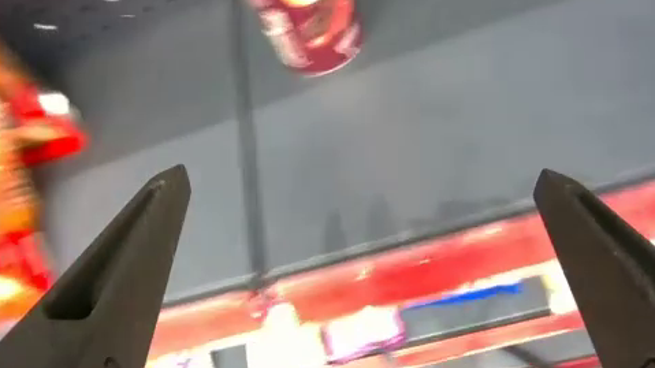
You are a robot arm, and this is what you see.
[INFO] the spot at (331,11) observed depth (m): 0.298
[INFO] range to the spot at (82,203) (m): 0.370
[INFO] distance from camera to the spot at (160,215) (m): 0.103
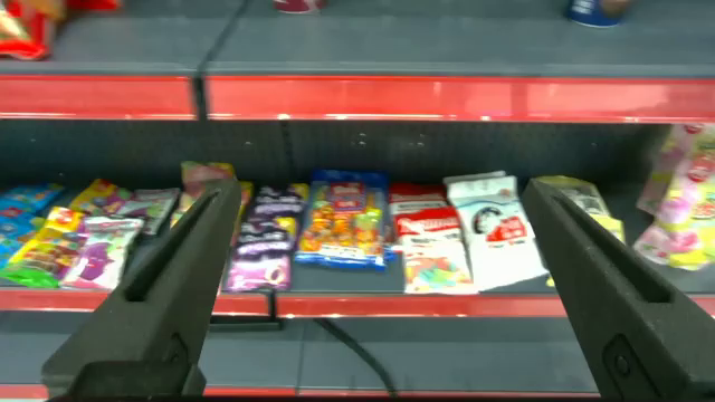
[INFO] the spot at (258,313) observed depth (m): 0.640
[INFO] range to the spot at (660,254) (m): 0.677
[INFO] distance from camera to the spot at (568,31) (m): 0.403
